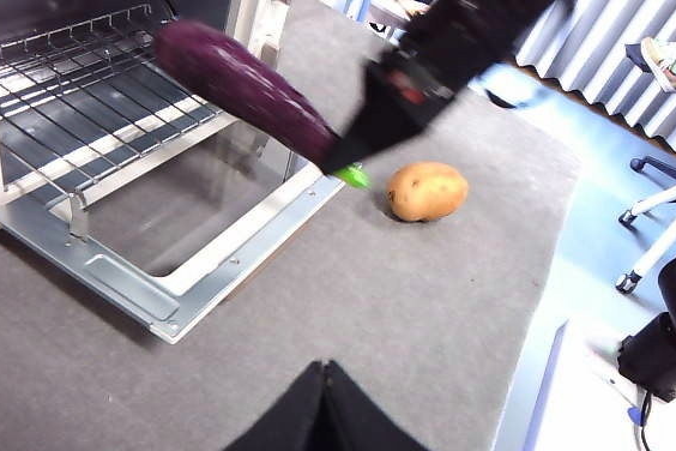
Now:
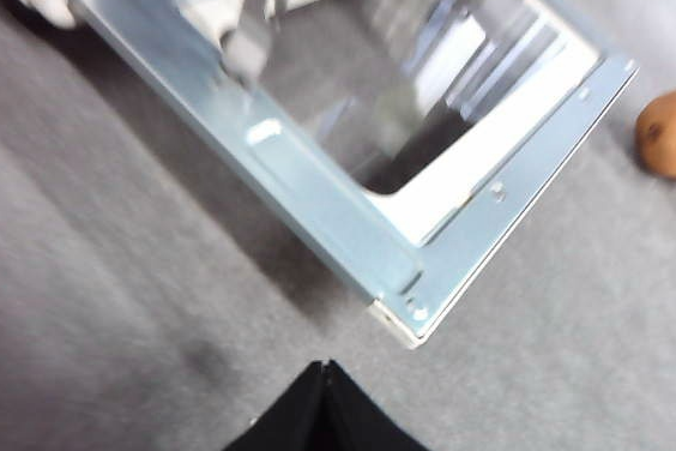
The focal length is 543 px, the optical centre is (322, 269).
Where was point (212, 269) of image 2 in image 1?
[86, 331]
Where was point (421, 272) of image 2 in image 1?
[178, 307]
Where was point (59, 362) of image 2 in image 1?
[9, 385]
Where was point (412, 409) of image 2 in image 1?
[207, 382]
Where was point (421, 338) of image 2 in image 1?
[174, 337]
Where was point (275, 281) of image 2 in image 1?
[123, 331]
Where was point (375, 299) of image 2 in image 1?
[150, 324]
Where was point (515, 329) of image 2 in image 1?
[282, 332]
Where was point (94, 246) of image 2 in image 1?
[22, 331]
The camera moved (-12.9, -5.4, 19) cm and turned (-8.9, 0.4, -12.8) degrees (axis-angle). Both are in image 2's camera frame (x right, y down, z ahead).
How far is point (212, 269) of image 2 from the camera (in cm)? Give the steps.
Same point in image 1: (86, 331)
Lens distortion: small
With the camera's turn undone = (86, 331) rotated by (8.9, -0.4, 12.8) degrees = (83, 193)
Parallax in x = 83 − 212 = -129 px
Pixels from centre = 83 − 322 = -239 px
Depth = (focal length × move right − pixels from centre × move ahead) / parallax = (543 × (-12.9) − (-239) × 19) / (-129) = (-7004.7 − (-4541)) / (-129) = -2463.7 / (-129) = 19.1 cm
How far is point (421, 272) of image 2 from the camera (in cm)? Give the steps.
Same point in image 1: (178, 307)
Lens distortion: small
With the camera's turn undone = (178, 307) rotated by (8.9, -0.4, 12.8) degrees = (178, 190)
Parallax in x = 178 − 421 = -243 px
Pixels from centre = 178 − 322 = -144 px
Depth = (focal length × move right − pixels from centre × move ahead) / parallax = (543 × (-12.9) − (-144) × 19) / (-243) = (-7004.7 − (-2736)) / (-243) = -4268.7 / (-243) = 17.6 cm
